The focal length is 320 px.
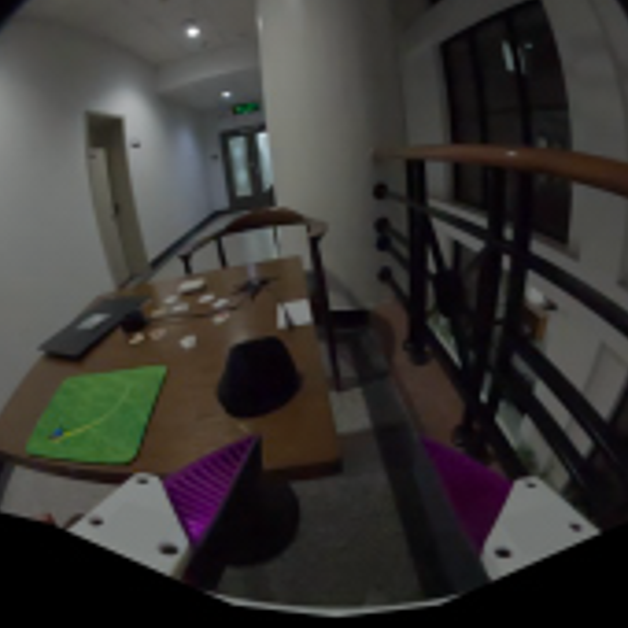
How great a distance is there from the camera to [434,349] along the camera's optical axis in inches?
49.40

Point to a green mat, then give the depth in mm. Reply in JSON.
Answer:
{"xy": [90, 415], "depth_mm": 390}

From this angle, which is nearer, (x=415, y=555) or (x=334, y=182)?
(x=415, y=555)

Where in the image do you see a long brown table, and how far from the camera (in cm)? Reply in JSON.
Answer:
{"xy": [182, 386], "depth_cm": 45.0}

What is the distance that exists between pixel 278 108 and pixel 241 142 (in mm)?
5216

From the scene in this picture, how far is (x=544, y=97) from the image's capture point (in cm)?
251.6

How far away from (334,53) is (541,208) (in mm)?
3464

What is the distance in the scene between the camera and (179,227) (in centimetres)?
476.3

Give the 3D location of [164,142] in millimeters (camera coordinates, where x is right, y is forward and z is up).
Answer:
(-2292, 3972, 2583)

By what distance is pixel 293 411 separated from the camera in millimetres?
381

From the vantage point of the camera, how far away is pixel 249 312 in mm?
645

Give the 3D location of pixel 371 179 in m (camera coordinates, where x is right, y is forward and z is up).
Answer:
(0.289, 1.568, 0.706)

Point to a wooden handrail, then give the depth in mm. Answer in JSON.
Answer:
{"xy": [555, 164], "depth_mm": 318}

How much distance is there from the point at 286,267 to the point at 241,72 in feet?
14.605

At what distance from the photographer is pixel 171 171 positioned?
4.361 m

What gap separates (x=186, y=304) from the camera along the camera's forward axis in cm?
73.0

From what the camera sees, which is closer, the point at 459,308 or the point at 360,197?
the point at 459,308

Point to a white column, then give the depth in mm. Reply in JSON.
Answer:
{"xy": [315, 97], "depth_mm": 1383}

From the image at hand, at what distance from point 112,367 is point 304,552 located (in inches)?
30.35

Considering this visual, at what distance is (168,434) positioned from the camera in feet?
1.187

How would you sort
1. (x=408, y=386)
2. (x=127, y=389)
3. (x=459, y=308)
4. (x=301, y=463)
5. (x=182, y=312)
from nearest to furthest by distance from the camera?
(x=301, y=463)
(x=127, y=389)
(x=182, y=312)
(x=459, y=308)
(x=408, y=386)
